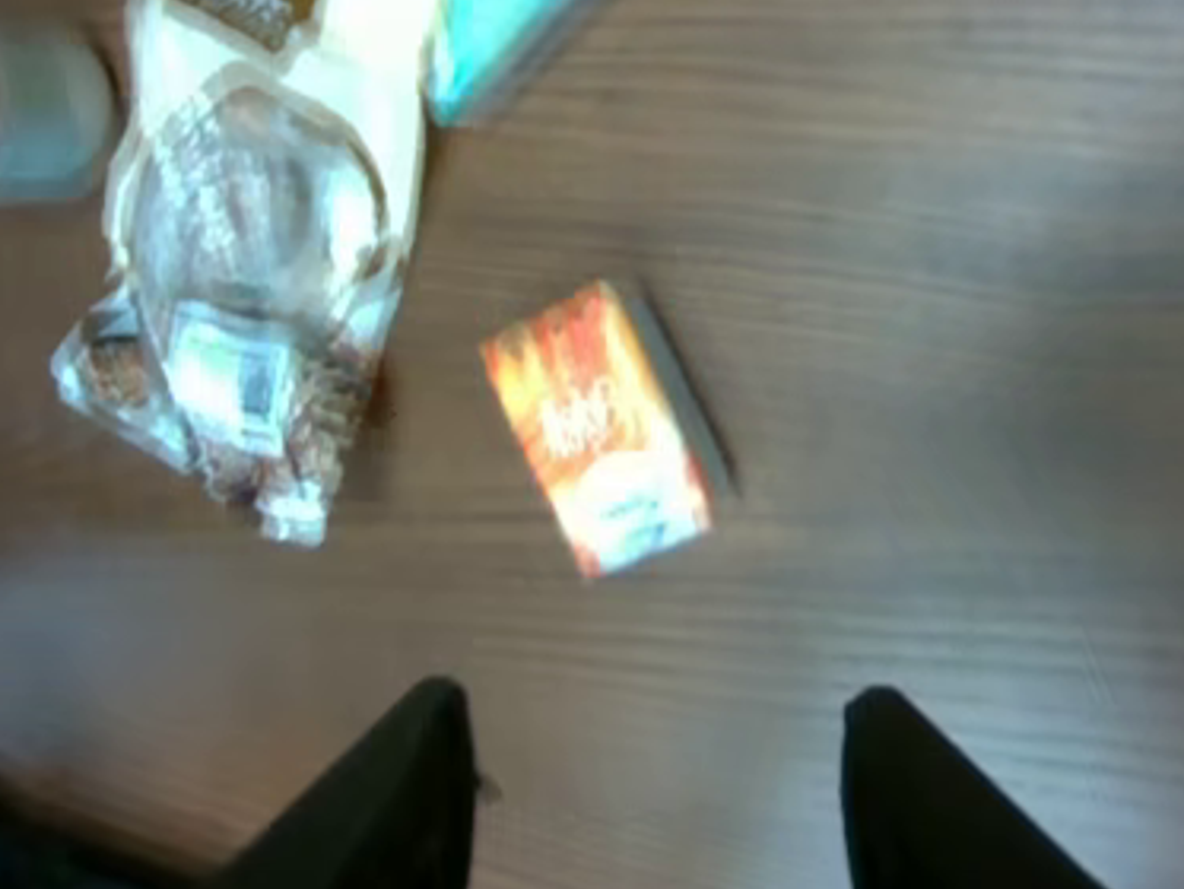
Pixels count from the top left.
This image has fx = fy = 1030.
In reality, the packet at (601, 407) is 54 mm wide.
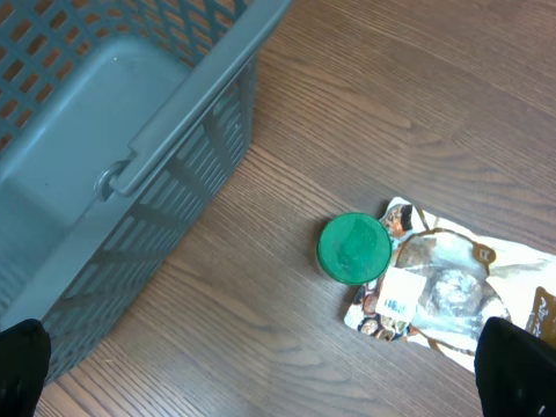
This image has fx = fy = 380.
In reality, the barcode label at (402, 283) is 42 mm wide.
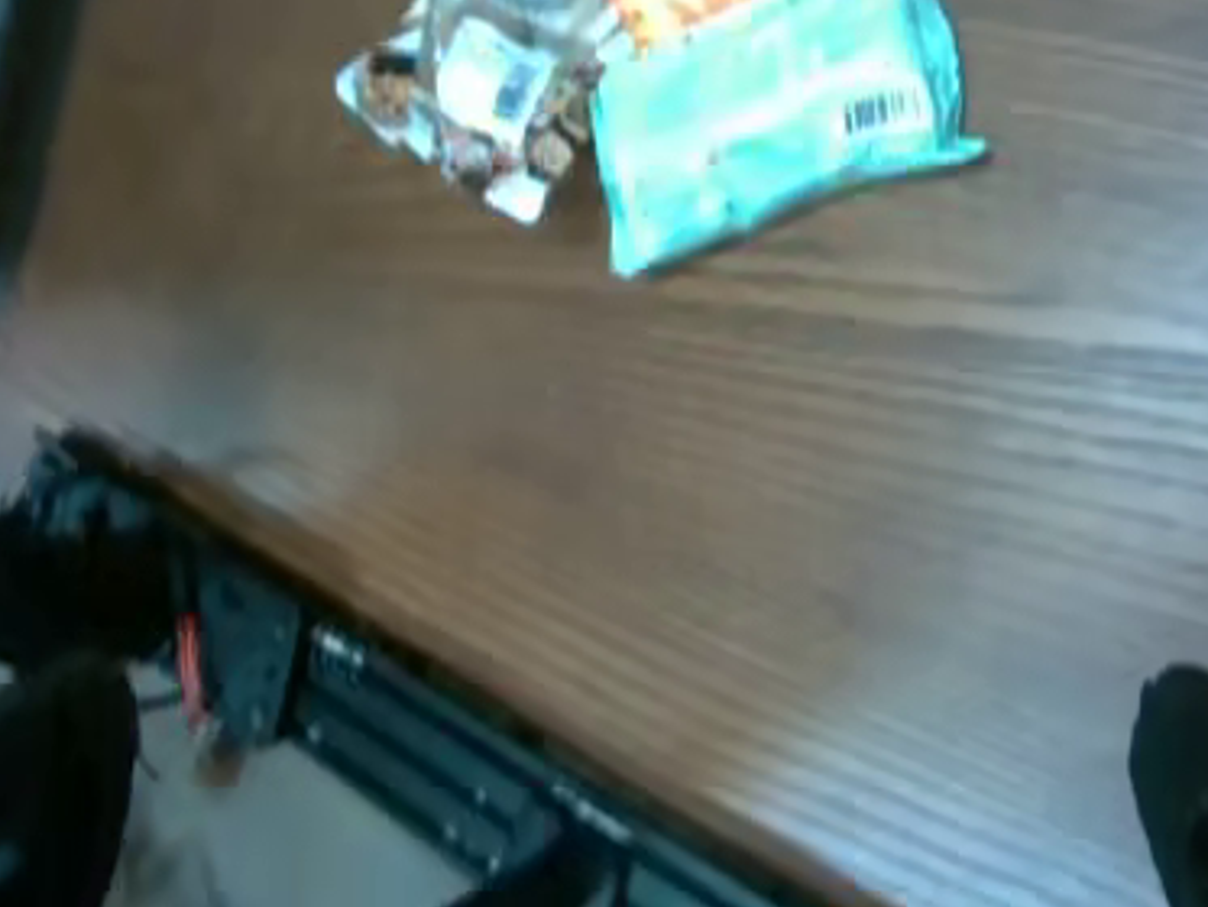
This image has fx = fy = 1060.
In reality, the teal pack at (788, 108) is 66 mm wide.
